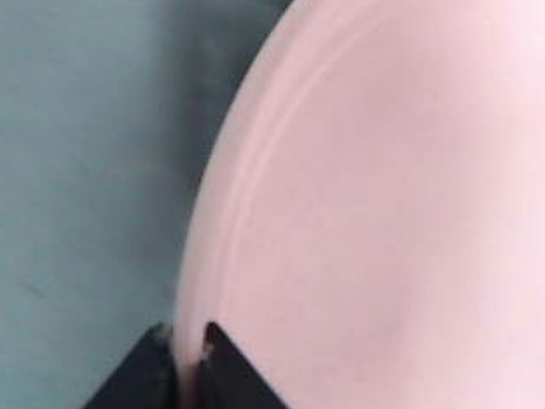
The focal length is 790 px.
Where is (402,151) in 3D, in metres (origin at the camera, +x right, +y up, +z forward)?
(0.029, 0.012, 0.179)

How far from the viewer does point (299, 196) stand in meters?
0.158

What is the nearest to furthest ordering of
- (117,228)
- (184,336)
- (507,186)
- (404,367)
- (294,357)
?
(184,336), (294,357), (404,367), (507,186), (117,228)

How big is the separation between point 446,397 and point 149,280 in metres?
0.243

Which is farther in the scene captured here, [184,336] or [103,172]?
[103,172]

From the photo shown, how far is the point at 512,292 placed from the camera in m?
0.199

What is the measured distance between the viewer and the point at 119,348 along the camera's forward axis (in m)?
0.394

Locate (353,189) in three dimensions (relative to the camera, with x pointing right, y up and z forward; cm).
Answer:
(1.7, 0.3, 16.9)

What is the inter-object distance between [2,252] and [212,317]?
0.298 m

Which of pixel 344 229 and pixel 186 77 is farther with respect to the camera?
pixel 186 77

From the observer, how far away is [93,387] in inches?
15.27

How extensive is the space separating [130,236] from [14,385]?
9.2 cm

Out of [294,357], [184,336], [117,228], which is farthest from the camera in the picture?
[117,228]

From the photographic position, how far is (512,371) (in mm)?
197

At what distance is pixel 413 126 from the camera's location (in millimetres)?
181

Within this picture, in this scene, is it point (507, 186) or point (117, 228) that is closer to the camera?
point (507, 186)

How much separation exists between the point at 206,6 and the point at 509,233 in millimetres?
291

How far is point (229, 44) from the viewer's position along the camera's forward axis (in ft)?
1.449

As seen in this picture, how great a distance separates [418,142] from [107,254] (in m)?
0.256

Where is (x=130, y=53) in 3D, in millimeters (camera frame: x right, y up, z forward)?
(-79, 85, 435)

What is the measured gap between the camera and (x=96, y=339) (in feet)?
1.291

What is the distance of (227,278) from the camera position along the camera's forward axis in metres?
0.140

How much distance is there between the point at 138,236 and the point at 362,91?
0.257m
